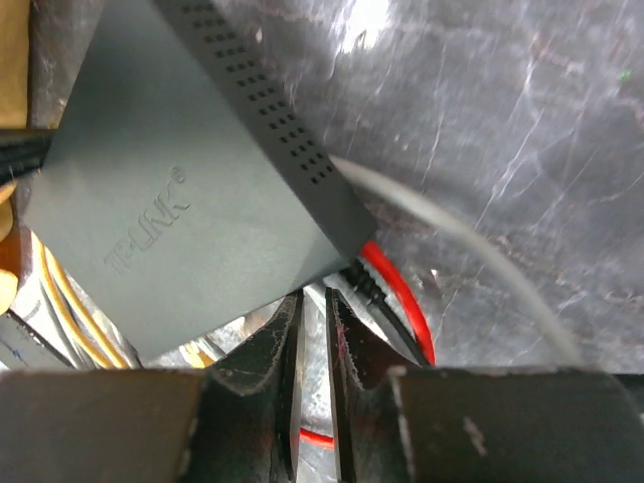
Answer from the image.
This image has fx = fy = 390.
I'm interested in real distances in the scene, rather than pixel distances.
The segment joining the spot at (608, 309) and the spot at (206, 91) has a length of 14.1 centimeters.
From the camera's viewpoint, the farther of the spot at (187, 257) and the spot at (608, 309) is the spot at (187, 257).
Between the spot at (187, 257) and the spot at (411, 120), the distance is 9.4 centimeters.
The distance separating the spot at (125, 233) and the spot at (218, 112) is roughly 8.0 centimeters.
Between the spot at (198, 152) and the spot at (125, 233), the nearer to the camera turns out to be the spot at (198, 152).
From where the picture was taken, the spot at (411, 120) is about 12.8 centimeters away.
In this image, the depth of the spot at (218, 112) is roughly 11.1 centimeters.
